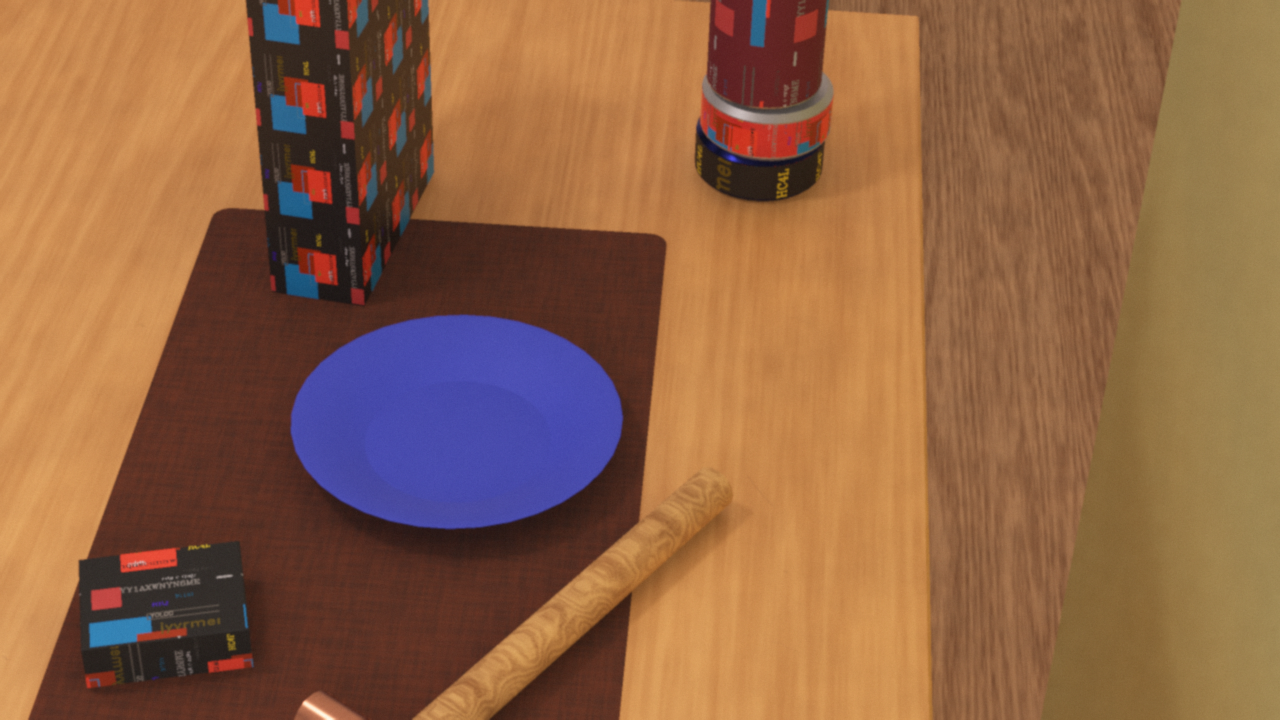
Less than 3 meters between the lens and the plate @ (456, 421)? Yes or no?

Yes.

The spot at (381, 411): less than 0.6 meters from camera? Yes or no?

No.

How distant is the plate @ (456, 421) from the box @ (163, 614), in m? Round it.

Approx. 0.2 meters.

distance from camera to the box @ (163, 614), in m? Round it.

Approx. 1.2 meters.

I need the depth offset of the spot at (875, 0) relative to the spot at (847, 552), please. Measure in m. Round it.

Approx. 2.4 meters.

